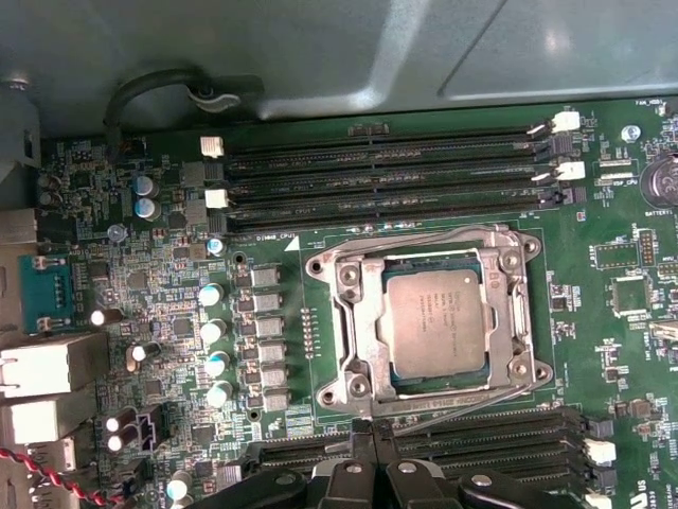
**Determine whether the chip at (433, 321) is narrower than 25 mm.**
nope

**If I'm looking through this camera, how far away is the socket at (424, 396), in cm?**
17.6 cm

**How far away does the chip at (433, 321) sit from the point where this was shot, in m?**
0.173 m

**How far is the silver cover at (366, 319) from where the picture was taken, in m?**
0.173 m

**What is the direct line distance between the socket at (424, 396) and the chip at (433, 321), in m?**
0.032 m

